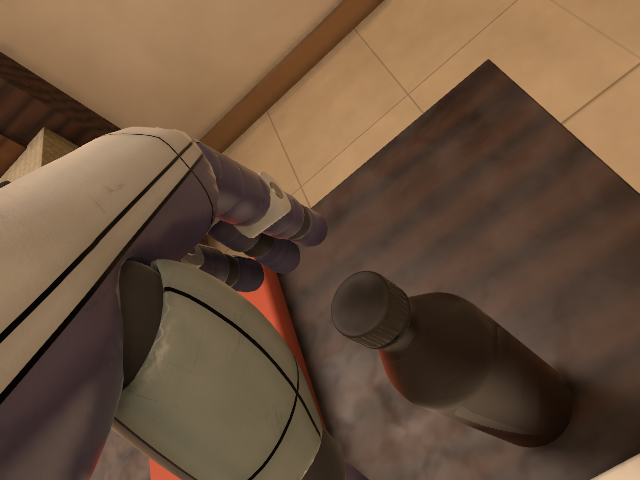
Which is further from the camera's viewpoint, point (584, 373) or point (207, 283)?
point (584, 373)

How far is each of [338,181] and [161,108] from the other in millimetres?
689

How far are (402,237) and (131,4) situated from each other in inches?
53.12

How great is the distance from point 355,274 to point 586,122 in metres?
1.056

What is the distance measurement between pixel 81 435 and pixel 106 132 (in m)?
1.680

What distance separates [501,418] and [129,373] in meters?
0.256

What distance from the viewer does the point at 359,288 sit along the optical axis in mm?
225

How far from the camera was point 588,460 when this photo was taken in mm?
339

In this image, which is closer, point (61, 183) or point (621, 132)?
point (61, 183)

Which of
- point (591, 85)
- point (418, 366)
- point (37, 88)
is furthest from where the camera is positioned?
point (37, 88)

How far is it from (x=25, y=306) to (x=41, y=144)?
154.8 cm

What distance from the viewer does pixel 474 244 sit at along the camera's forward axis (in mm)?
453

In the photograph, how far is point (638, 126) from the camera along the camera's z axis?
1.030 meters

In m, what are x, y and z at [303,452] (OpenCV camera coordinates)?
(-0.003, 0.037, 0.093)

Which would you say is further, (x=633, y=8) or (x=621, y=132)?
(x=633, y=8)

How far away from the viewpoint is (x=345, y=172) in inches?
58.37

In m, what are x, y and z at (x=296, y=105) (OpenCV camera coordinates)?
(-0.078, -0.447, 1.762)

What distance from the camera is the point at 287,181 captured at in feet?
5.328

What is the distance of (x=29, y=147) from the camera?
4.812ft

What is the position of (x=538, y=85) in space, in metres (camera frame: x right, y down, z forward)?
(0.499, -0.353, 1.210)

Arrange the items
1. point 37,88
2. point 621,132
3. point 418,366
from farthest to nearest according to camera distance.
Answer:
point 37,88, point 621,132, point 418,366

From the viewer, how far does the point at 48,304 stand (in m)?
0.064

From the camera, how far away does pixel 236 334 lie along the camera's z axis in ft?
0.279
